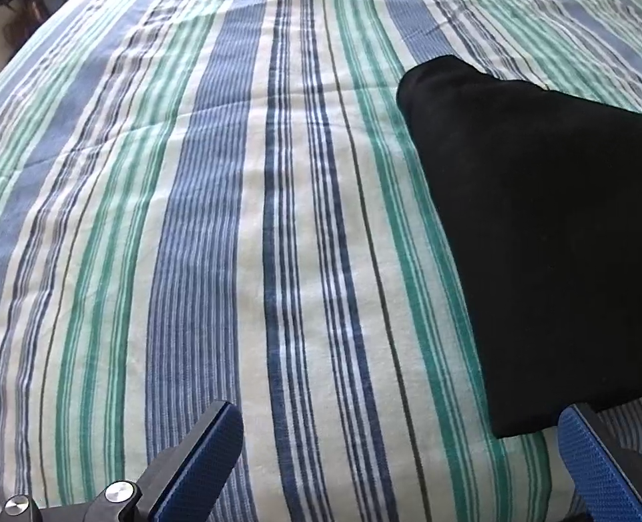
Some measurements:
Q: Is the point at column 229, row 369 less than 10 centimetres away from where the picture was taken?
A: No
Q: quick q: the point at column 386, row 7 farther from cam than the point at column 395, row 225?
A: Yes
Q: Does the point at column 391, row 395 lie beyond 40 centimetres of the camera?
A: No
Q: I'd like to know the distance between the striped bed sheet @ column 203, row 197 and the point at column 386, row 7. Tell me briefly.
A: The distance is about 36.8 centimetres.
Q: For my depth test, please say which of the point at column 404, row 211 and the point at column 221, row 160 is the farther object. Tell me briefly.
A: The point at column 221, row 160 lies farther out.
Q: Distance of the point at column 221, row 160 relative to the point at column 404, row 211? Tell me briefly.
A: I get 13.9 centimetres.
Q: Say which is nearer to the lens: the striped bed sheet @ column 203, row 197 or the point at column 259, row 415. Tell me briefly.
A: Closer: the point at column 259, row 415
